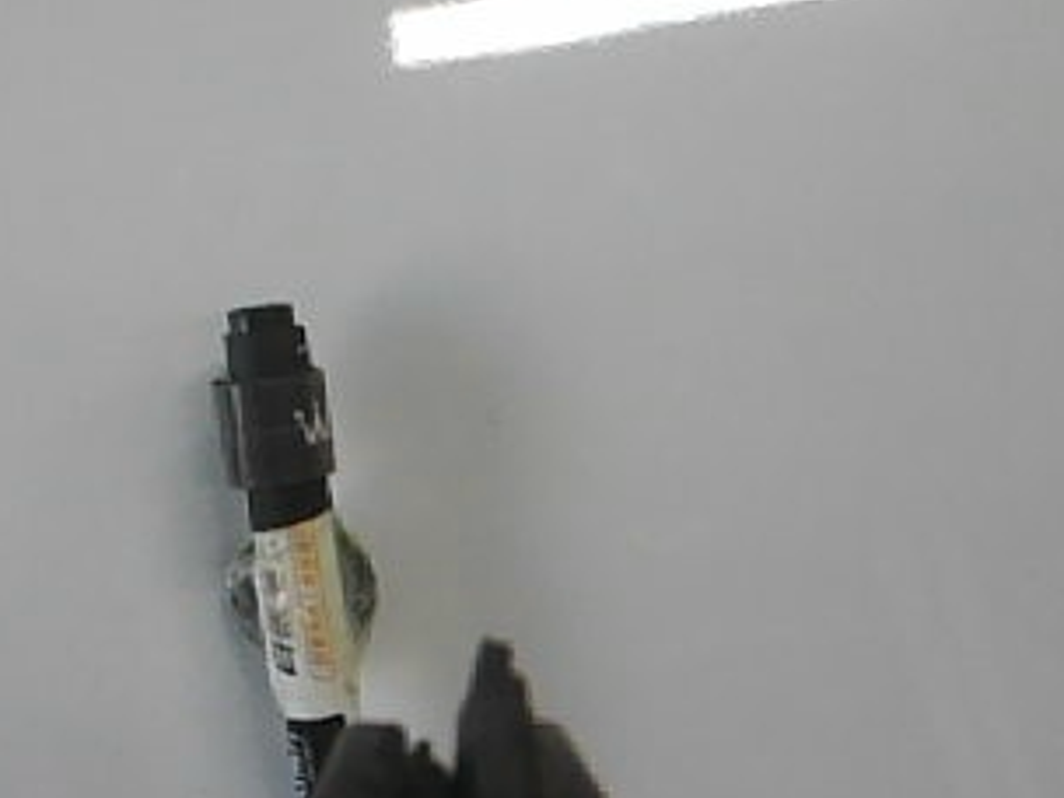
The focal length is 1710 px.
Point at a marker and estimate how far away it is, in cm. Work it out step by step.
Pixel: (274, 428)
Edges: (252, 557), (338, 544)
Size in the image = sqrt((338 - 252)^2 + (557 - 544)^2) = 87 px
Actual size: about 1.7 cm
Distance = focal length * actual size / size in the image = 1710 * 1.7 / 87 = 33.4 cm
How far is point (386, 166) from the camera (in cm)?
34.9
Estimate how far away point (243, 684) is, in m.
0.36
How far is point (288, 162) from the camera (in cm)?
34.7
